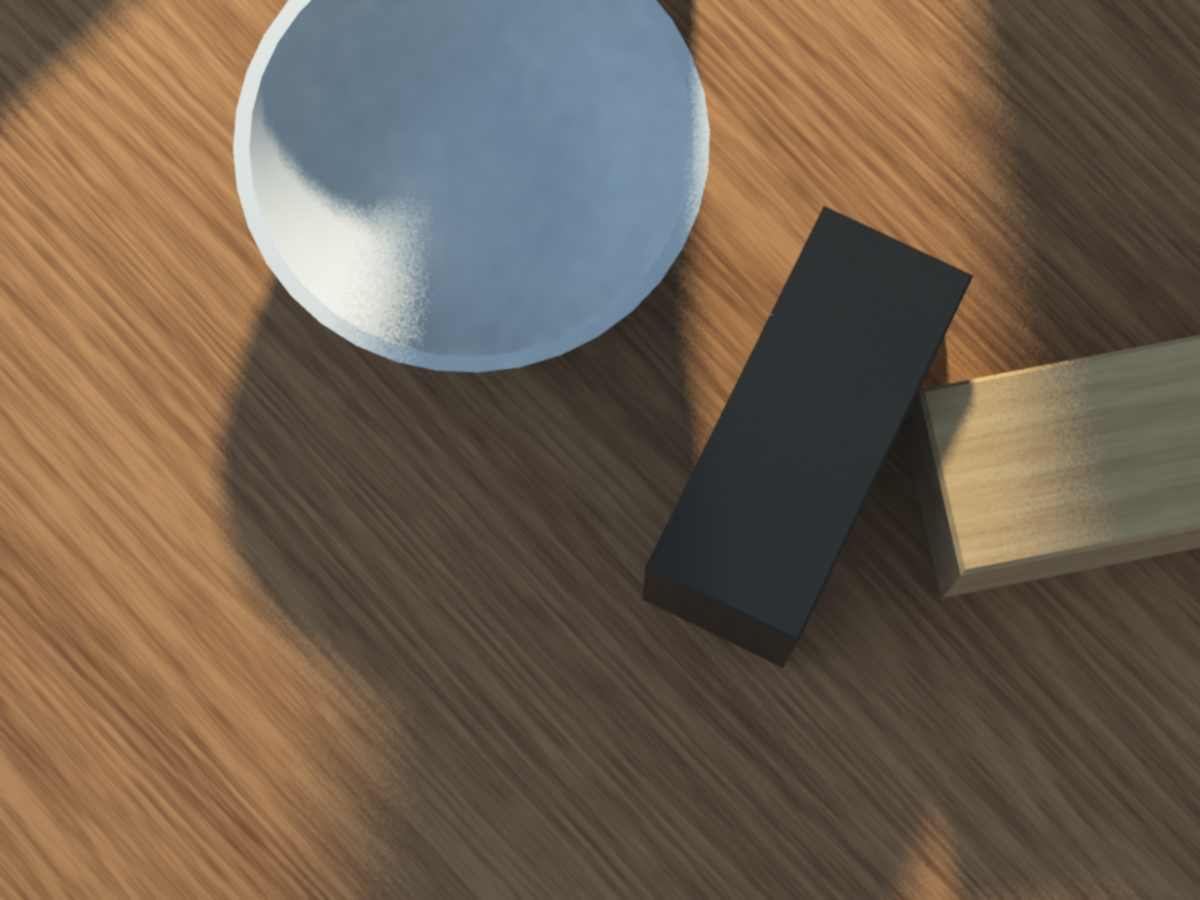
What's the camera depth reading for the bowl at [471, 169], in mm? Number only. 504
At what distance from the camera does the surface at [840, 429] appear, in mm? Number only. 456
Measure how far the bowl at [471, 169] and the block at [803, 436] are from each other. (Unit: mm) Number only. 95
